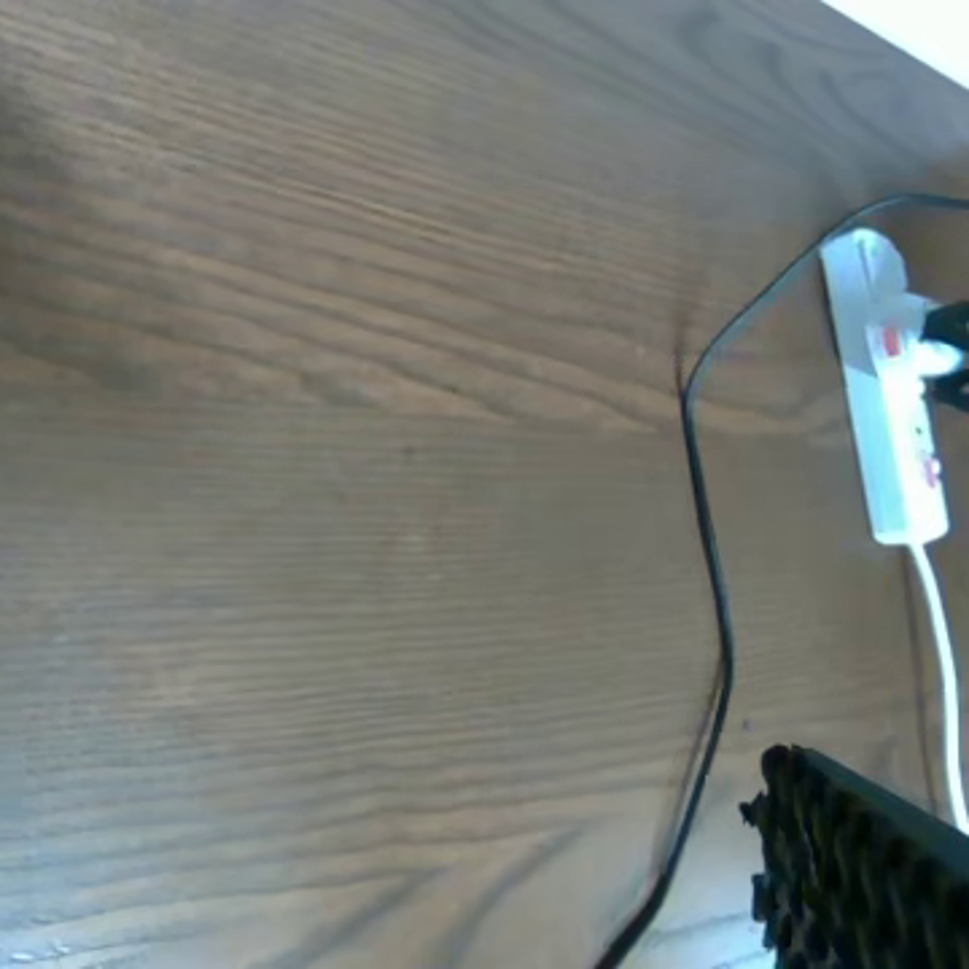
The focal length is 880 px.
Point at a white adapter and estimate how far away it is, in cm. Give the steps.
Pixel: (889, 359)
Edge pixels: (875, 231), (933, 538)
Span in pixels = sqrt((933 - 875)^2 + (538 - 231)^2) = 312 px
Physical span ≈ 20.7 cm
Distance = focal length * physical span / span in pixels = 880 * 20.7 / 312 = 58.4 cm
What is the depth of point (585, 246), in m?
0.46
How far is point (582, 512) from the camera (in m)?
0.42
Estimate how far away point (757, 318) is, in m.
0.54
